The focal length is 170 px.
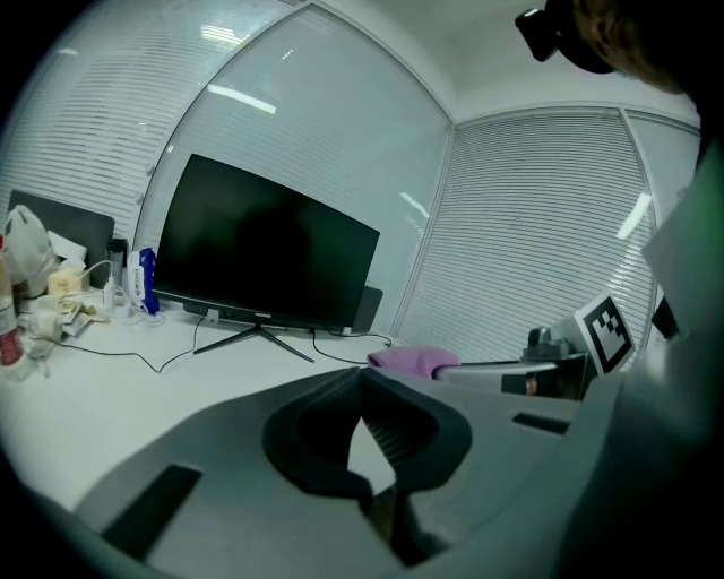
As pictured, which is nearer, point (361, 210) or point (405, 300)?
point (361, 210)

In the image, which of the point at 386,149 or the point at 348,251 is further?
the point at 386,149

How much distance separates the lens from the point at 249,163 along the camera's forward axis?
43.5 cm

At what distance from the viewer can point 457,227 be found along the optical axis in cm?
89.2

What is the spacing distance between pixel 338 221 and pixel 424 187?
73.6 centimetres

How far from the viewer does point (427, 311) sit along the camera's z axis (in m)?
0.954

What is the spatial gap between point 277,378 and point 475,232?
1072mm

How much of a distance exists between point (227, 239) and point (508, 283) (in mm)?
1058

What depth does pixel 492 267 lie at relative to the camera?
720 mm

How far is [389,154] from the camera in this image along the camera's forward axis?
72.8 centimetres

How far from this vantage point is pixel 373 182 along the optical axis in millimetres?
724

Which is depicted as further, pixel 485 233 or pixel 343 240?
pixel 485 233

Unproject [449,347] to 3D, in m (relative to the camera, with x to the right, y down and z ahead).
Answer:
(0.455, 0.312, 0.818)

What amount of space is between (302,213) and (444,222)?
0.874m

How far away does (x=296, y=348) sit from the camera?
53.5 centimetres

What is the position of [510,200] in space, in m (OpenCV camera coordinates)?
(0.766, -0.458, 0.665)

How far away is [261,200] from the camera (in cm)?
37.4

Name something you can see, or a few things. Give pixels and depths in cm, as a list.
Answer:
- monitor (266, 248): 41.0 cm
